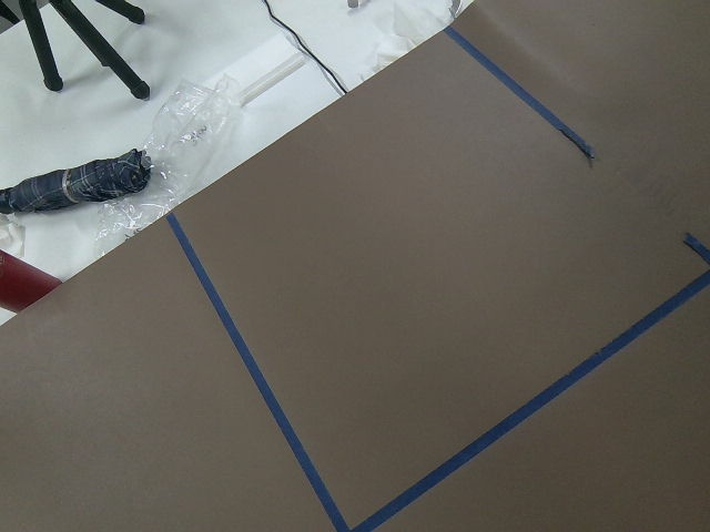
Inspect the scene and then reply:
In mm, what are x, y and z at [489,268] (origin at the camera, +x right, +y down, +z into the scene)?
(130, 0, 501)

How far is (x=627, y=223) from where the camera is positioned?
1.611ft

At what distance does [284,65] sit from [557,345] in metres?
0.589

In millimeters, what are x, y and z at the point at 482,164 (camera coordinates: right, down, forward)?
(134, -111, 547)

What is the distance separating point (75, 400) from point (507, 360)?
0.440m

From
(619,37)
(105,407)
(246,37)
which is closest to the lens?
(105,407)

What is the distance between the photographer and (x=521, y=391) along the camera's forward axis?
45.3 cm

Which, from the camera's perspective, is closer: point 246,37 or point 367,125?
point 367,125

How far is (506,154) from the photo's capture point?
546mm

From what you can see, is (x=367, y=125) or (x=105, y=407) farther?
(x=367, y=125)

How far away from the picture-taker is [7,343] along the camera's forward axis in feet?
1.918

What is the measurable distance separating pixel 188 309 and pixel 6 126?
61.2 cm

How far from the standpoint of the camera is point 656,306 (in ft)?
1.499

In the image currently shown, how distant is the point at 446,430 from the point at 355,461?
8.5 cm

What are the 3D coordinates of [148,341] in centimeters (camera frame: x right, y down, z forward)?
(-22.0, 7.7, 54.8)

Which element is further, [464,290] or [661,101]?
[661,101]

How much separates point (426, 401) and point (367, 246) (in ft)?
0.552

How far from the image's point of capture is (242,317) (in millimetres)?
536

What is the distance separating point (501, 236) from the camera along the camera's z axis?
1.678 ft

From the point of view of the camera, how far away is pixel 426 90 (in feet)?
1.965

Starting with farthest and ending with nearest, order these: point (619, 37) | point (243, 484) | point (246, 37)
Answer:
1. point (246, 37)
2. point (619, 37)
3. point (243, 484)

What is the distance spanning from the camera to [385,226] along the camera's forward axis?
1.779 feet

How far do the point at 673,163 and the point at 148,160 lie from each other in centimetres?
65.3
